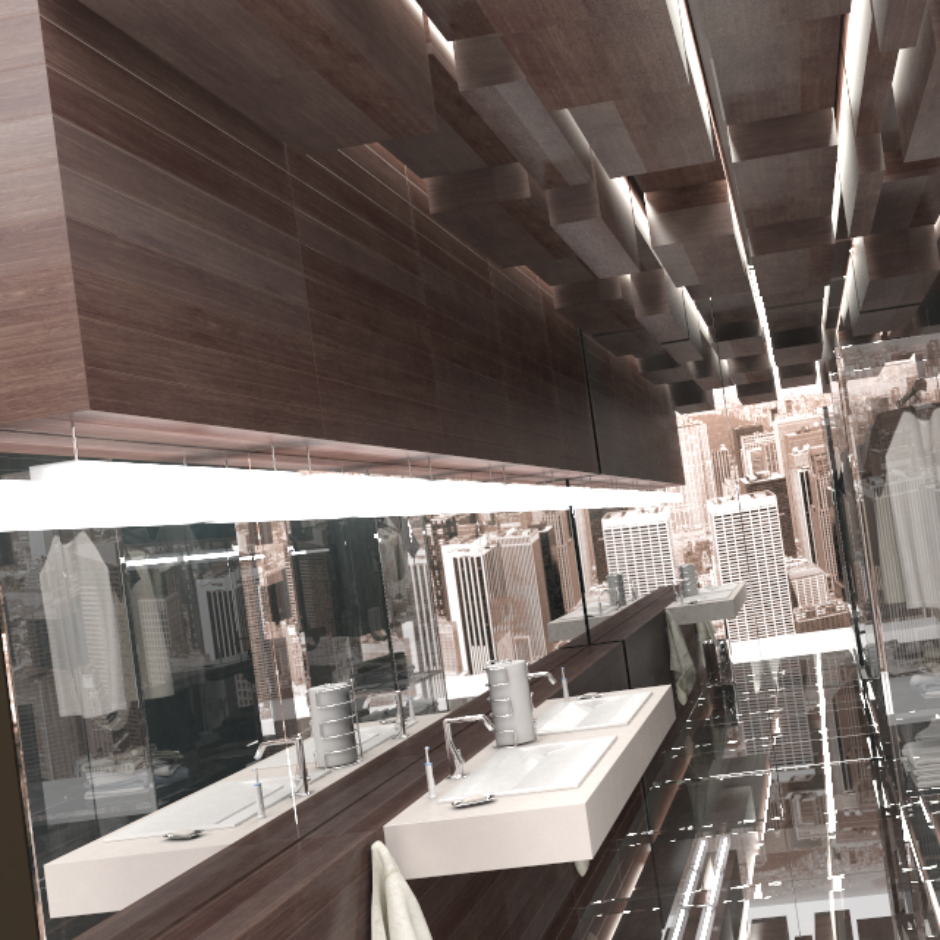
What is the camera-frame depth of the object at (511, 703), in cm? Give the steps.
Edges: (505, 661), (516, 745)
True size across the line of sight: about 26.3 cm
Apparent size = sqrt((516 - 505)^2 + (745 - 661)^2) = 85 px
Focal length: about 1300 px
Depth = focal length * true size / apparent size = 1300 * 26.3 / 85 = 402.2 cm
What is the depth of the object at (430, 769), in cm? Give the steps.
Edges: (427, 746), (433, 799)
True size across the line of sight: about 13.7 cm
Apparent size = sqrt((433 - 427)^2 + (799 - 746)^2) = 53 px
Depth = focal length * true size / apparent size = 1300 * 13.7 / 53 = 336.0 cm
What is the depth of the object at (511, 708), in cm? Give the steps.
Edges: (504, 661), (516, 745)
True size across the line of sight: about 26.3 cm
Apparent size = sqrt((516 - 504)^2 + (745 - 661)^2) = 85 px
Depth = focal length * true size / apparent size = 1300 * 26.3 / 85 = 402.2 cm
